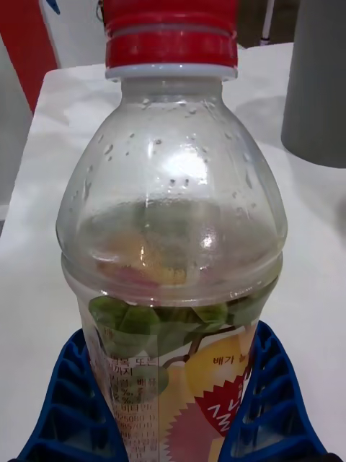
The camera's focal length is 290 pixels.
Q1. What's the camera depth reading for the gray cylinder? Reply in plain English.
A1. 38.9cm or so.

